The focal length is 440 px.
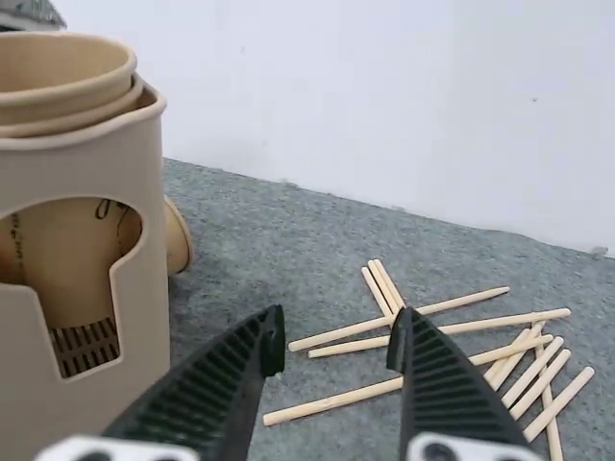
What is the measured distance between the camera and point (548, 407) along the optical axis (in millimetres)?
255

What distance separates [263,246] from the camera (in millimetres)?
370

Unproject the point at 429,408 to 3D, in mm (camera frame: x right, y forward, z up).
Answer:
(25, 88, -36)

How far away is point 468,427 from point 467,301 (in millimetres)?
269

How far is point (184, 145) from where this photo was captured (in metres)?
0.497

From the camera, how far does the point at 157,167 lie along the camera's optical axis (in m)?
0.159

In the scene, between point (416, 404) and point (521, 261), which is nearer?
point (416, 404)

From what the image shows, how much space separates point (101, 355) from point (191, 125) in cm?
34.7

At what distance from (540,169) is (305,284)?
0.258 metres

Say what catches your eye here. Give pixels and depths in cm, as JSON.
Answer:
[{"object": "basket", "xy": [91, 307], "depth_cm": 17.2}, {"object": "grey carpet", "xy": [252, 226], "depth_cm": 39.4}]

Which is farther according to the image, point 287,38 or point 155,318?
point 287,38

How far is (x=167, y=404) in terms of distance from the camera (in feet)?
0.288

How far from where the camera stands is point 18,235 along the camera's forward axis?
14.3 cm

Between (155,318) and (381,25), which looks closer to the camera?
(155,318)

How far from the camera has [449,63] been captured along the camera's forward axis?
1.278 feet

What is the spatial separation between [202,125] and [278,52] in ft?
0.391

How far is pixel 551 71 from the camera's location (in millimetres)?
373

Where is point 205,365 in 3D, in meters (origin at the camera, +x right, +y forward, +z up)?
(-0.023, 0.100, -0.031)
